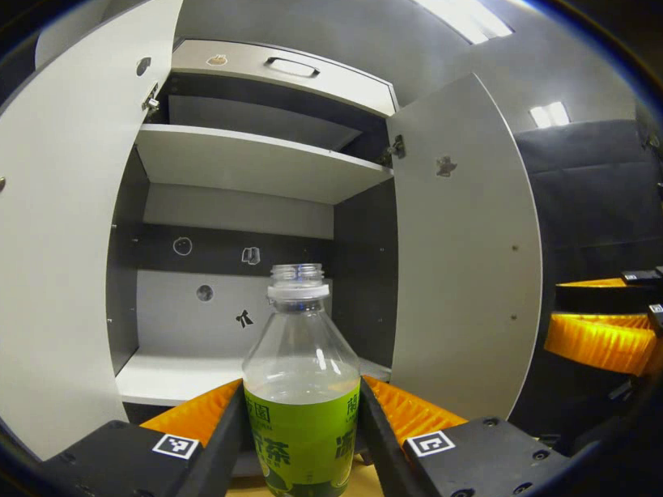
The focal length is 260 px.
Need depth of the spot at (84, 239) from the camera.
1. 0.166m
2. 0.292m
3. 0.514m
1.
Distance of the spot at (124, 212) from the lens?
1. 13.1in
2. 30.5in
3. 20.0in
1.
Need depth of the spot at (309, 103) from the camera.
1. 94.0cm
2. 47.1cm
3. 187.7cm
2.
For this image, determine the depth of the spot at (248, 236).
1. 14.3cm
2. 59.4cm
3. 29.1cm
2.
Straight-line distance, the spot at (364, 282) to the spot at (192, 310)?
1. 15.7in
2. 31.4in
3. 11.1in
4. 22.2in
1.
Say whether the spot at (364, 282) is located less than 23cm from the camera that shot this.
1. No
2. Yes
1.
